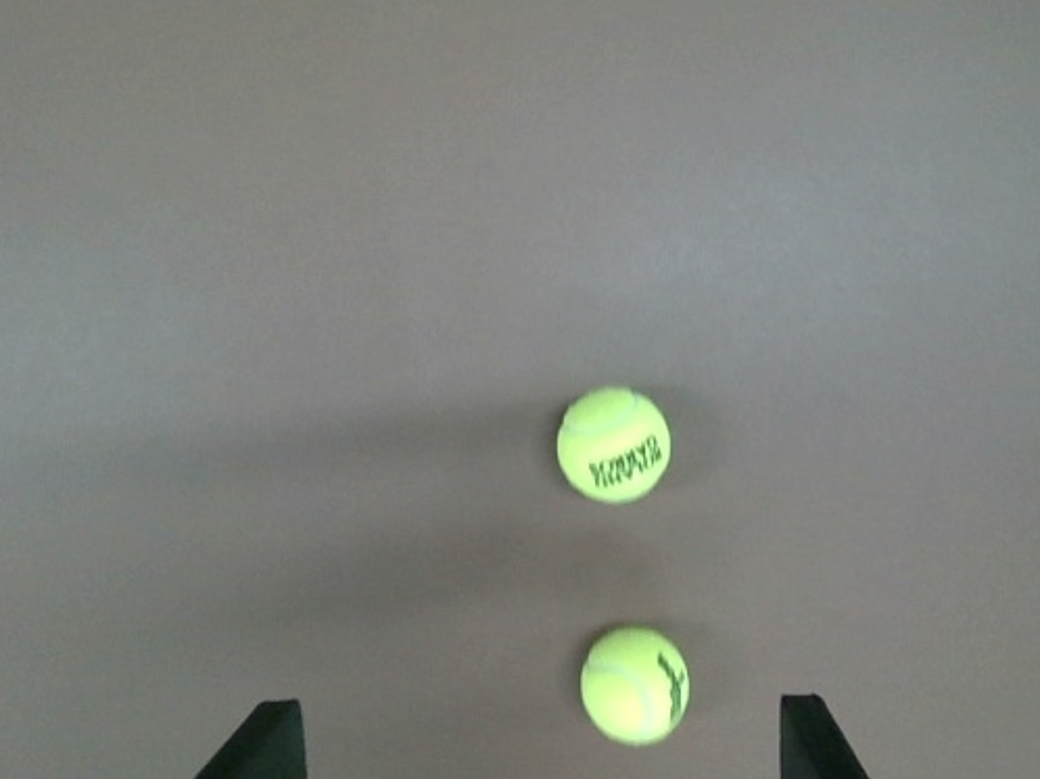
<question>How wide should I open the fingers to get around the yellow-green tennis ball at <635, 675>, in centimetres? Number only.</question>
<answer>7</answer>
